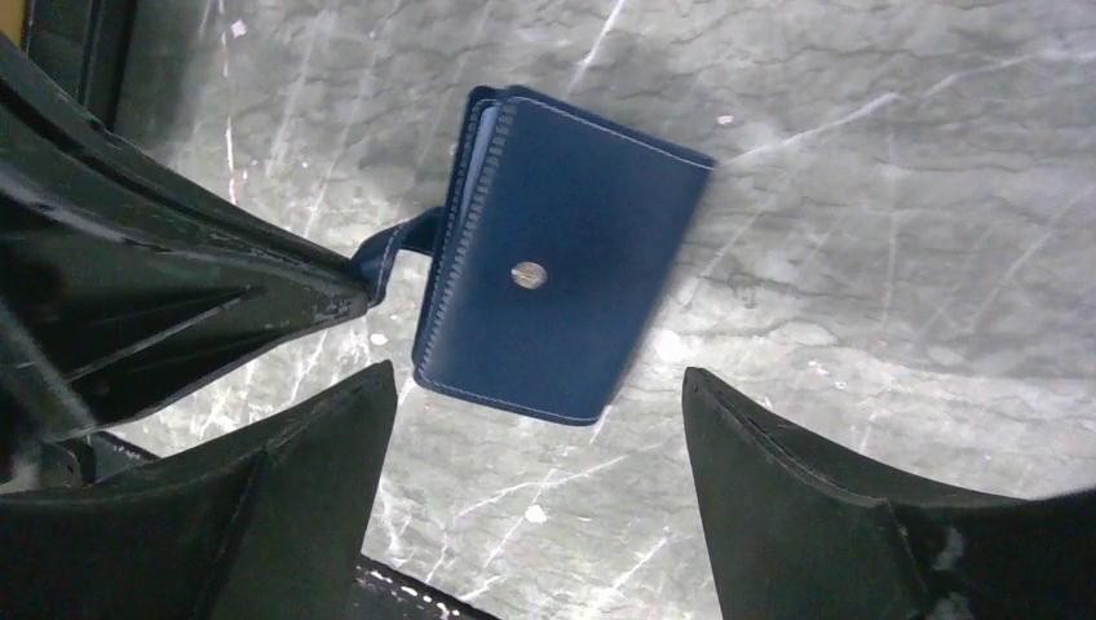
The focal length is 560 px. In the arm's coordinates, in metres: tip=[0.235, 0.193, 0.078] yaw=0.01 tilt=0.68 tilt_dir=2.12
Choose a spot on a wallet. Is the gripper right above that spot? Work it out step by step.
Wallet: at (556, 277)
Where the gripper would land: (592, 327)
Error right in the image ≈ -0.009 m
Error up in the image ≈ 0.018 m
Image right, in the arm's axes = (cos(yaw), sin(yaw)) = (cos(0.01), sin(0.01)) = (1.000, 0.010)
Image up, in the arm's axes = (-sin(yaw), cos(yaw)) = (-0.010, 1.000)
Move = error right · image right + error up · image up = -0.009 · (1.000, 0.010) + 0.018 · (-0.010, 1.000) = (-0.009, 0.018) m
New position = tip + move = (0.235, 0.193) + (-0.009, 0.018) = (0.226, 0.211) m
Distance to move = √((-0.009)² + 0.018²) = 0.02012 m
Lined up (within 0.02 m)? 0.02012 ≥ 0.02, so no
